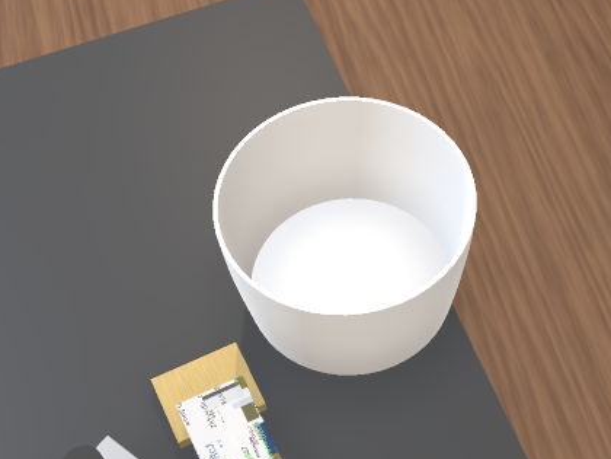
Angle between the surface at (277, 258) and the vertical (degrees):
90
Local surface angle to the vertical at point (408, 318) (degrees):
4
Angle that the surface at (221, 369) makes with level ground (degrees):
0
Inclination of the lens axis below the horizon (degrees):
56
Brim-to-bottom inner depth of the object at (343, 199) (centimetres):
9.2
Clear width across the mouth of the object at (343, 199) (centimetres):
15.1
